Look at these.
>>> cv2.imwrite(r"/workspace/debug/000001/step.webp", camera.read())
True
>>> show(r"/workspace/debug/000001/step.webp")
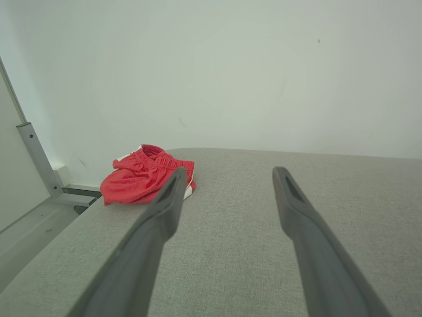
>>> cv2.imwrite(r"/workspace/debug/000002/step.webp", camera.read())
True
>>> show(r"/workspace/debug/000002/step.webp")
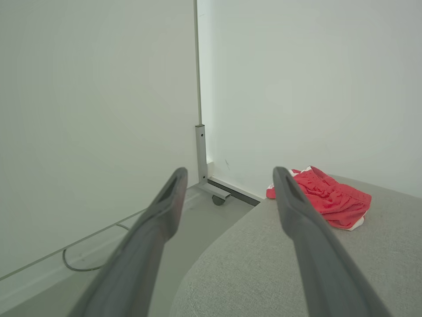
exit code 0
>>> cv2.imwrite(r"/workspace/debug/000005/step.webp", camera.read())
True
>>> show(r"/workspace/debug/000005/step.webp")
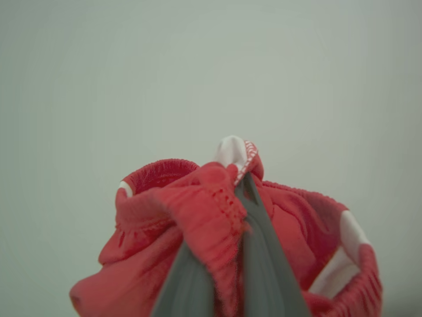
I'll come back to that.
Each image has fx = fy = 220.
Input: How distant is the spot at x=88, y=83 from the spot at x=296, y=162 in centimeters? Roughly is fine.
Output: ~42 centimetres
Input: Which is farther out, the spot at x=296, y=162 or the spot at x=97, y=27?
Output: the spot at x=296, y=162
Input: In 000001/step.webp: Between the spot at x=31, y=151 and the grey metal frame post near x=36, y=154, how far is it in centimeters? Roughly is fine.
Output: ~2 centimetres
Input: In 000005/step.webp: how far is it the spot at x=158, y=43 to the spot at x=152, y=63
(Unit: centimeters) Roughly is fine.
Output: ~4 centimetres
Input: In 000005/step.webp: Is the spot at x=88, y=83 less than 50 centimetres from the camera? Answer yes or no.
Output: yes
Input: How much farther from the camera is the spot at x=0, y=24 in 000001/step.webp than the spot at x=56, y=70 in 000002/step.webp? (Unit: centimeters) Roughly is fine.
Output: 12 centimetres
